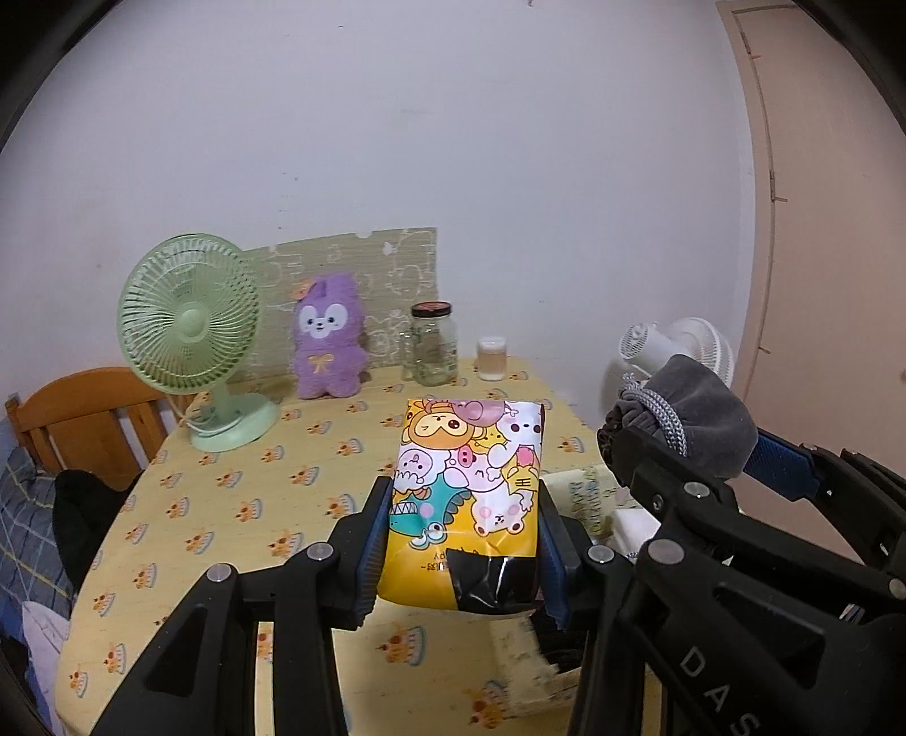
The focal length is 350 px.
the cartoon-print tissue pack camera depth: 3.9 inches.
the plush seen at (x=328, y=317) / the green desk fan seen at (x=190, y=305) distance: 10.6 inches.
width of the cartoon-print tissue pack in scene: 1.7 inches.
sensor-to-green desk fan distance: 12.9 inches.
